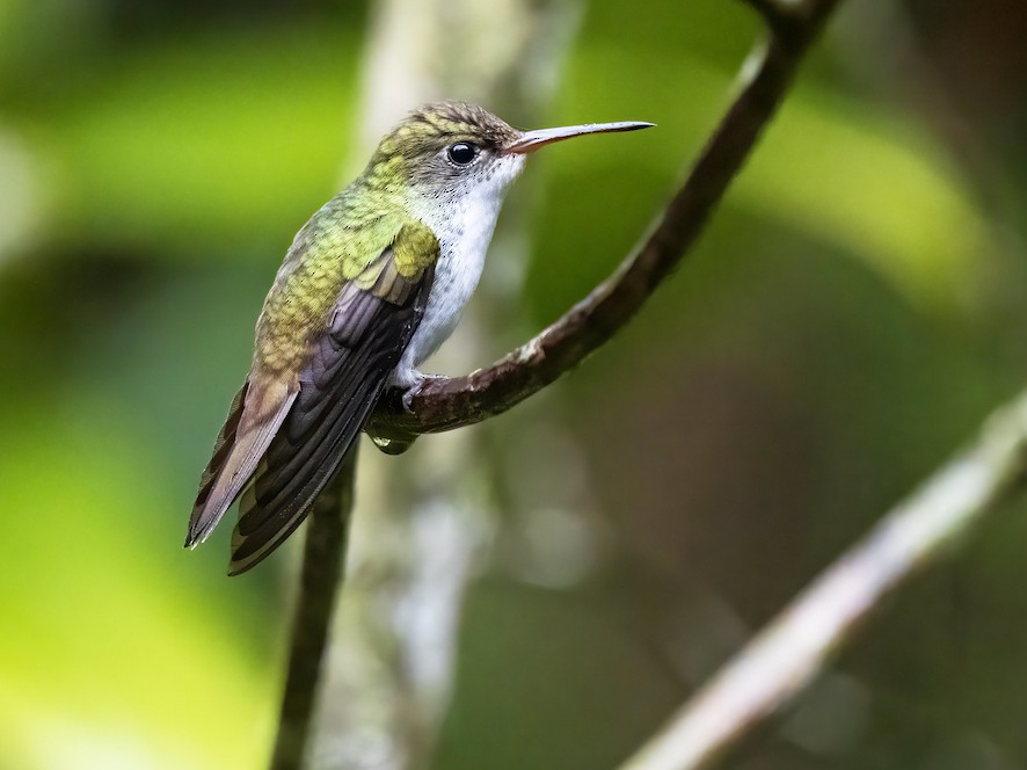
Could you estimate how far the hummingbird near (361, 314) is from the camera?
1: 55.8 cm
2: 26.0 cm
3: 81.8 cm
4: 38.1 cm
2
